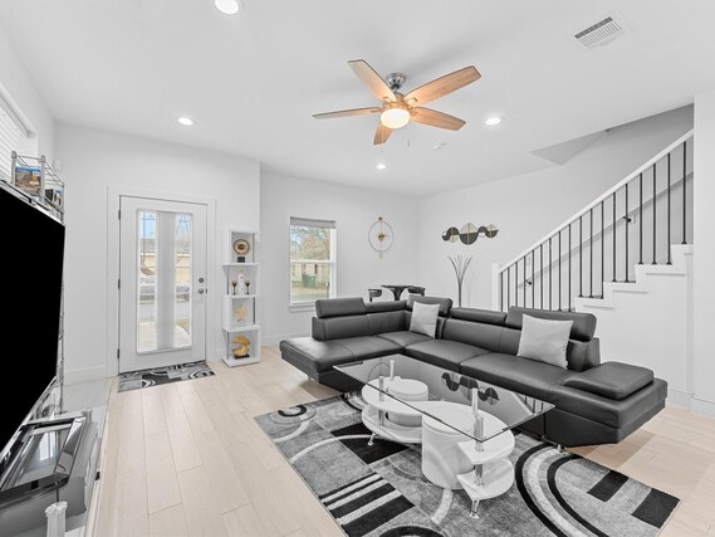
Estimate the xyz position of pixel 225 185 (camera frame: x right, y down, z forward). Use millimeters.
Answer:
(-1780, -1112, 4514)

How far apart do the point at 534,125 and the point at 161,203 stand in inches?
171

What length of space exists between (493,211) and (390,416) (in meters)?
4.63

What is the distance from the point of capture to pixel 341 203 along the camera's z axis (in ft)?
20.5

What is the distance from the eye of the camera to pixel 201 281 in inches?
171

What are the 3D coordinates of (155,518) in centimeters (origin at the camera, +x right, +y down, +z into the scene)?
(-105, 130, 173)

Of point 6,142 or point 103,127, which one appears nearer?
point 6,142

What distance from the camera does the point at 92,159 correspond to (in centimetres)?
368

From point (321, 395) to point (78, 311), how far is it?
9.18 ft

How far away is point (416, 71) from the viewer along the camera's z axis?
262 cm

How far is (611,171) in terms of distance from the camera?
453 cm

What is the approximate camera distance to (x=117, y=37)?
2.24 metres

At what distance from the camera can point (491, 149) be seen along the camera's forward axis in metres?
4.41

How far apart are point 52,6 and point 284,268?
399 cm

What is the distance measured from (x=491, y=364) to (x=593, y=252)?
2805mm

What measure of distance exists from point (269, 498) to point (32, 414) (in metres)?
1.21

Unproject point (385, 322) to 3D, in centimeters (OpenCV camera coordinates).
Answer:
(35, 70, 435)

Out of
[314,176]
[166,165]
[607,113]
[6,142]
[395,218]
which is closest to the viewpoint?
[6,142]

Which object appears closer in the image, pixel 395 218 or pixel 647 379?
pixel 647 379

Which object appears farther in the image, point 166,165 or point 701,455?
point 166,165

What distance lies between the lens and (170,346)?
13.5 feet

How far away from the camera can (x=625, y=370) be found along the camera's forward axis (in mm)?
2579

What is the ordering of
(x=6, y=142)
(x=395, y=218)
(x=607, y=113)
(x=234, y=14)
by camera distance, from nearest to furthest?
(x=234, y=14), (x=6, y=142), (x=607, y=113), (x=395, y=218)
